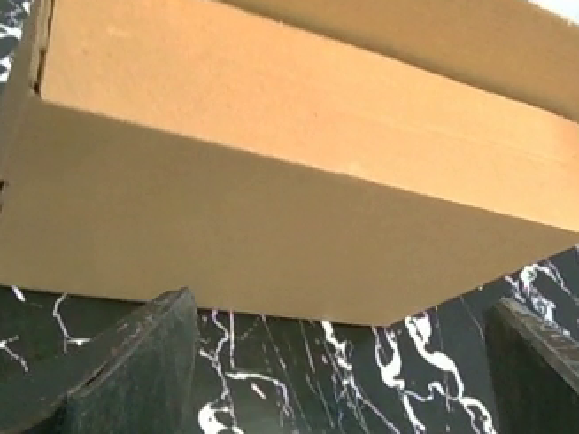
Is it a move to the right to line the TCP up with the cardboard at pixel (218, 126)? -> No.
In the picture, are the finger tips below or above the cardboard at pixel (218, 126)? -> Below.
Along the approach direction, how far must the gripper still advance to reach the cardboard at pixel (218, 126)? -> 10.8 centimetres.
